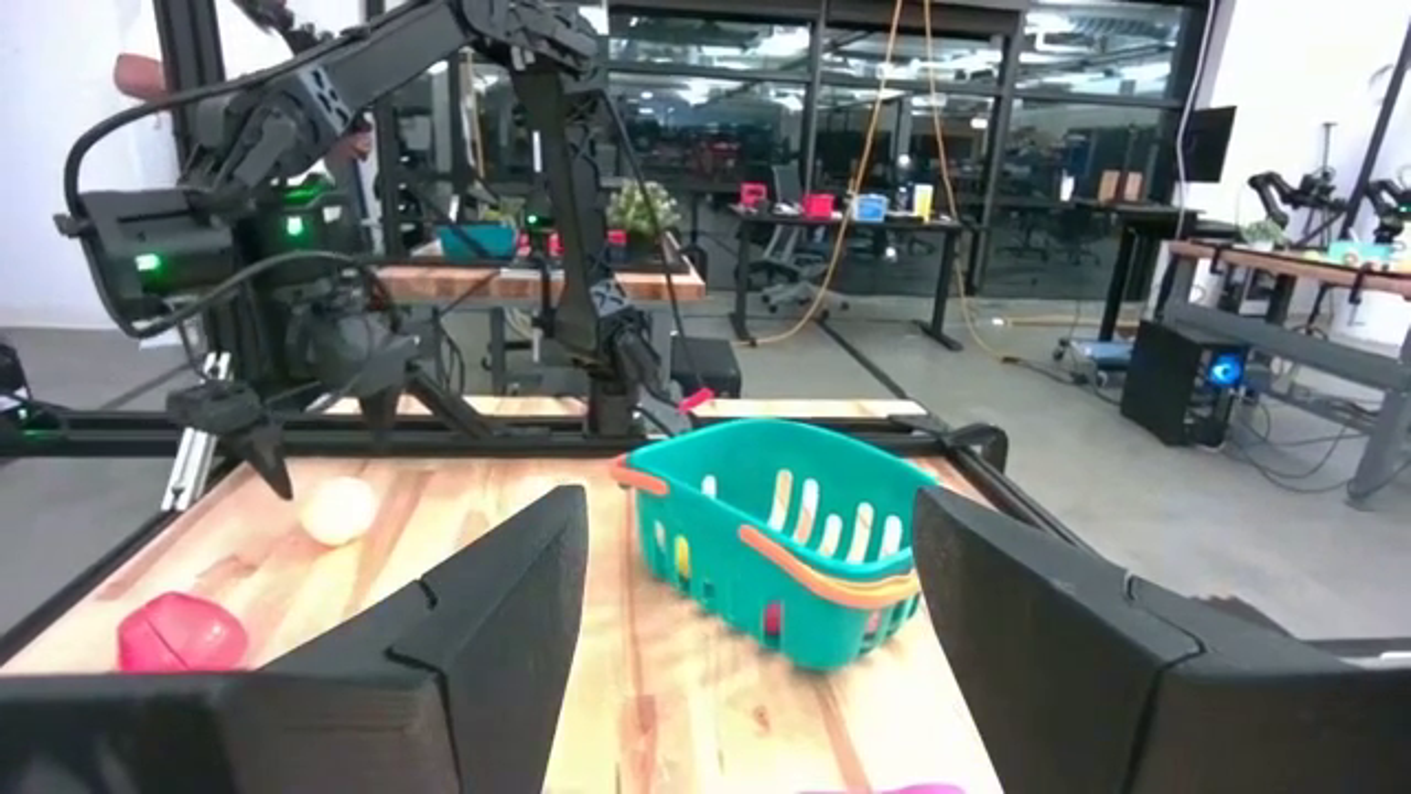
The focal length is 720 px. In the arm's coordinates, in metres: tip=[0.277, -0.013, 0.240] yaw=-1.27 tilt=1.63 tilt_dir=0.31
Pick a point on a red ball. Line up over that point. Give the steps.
Red ball: at (179, 636)
Where the gripper would land: below the image
Error right in the image ≈ -0.288 m
Error up in the image ≈ 0.228 m
Image right, in the arm's axes = (cos(yaw), sin(yaw)) = (cos(-1.27), sin(-1.27)) = (0.296, -0.955)
Image up, in the arm's axes = (-sin(yaw), cos(yaw)) = (0.955, 0.296)
Move = error right × image right + error up × image up = -0.288 × (0.296, -0.955) + 0.228 × (0.955, 0.296) = (0.132, 0.343) m
Goal = tip + move = (0.277, -0.013) + (0.132, 0.343) = (0.409, 0.330) m
Distance to move = √(0.132² + 0.343²) = 0.368 m
Lined up to begin with (within 0.02 m)? 0.368 ≥ 0.02, so no
